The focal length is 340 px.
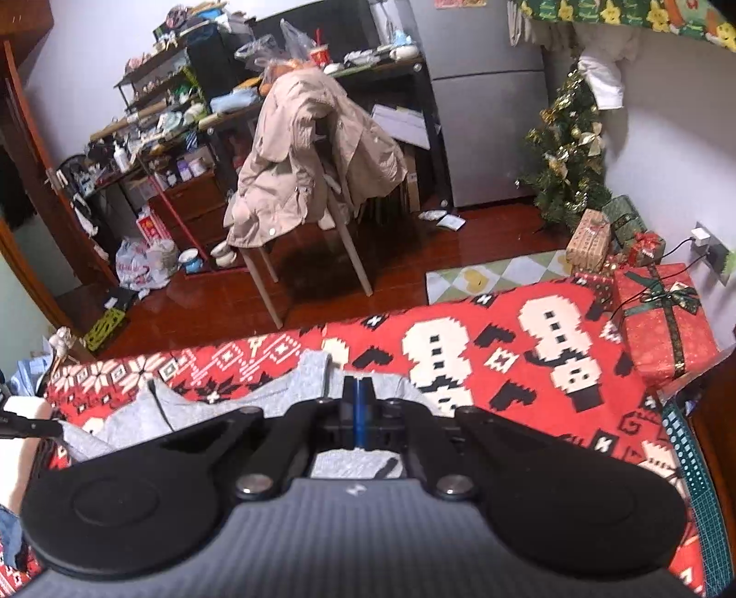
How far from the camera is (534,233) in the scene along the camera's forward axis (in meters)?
1.23

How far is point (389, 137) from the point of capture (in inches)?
39.84

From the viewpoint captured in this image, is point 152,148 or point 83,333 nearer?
point 152,148

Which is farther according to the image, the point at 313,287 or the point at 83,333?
the point at 83,333

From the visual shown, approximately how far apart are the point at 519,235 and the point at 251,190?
39.91 inches

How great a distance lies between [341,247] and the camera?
5.121 feet

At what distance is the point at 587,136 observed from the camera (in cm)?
87.0

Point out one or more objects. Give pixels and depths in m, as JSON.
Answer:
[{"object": "beige coat", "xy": [308, 138], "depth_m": 0.794}]

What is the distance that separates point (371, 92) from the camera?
49.24 inches

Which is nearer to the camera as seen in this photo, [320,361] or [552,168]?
[320,361]

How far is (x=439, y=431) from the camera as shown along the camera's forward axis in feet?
0.26

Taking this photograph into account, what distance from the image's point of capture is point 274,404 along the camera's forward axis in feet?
1.08

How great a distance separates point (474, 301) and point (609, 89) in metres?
0.95

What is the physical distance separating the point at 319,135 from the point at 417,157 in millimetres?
752

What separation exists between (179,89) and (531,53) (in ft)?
5.92

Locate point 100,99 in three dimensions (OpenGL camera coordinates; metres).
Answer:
(-1.708, 1.363, -1.509)

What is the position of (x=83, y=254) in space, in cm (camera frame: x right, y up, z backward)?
(-219.0, 39.0, -210.3)

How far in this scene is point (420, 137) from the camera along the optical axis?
1331 mm
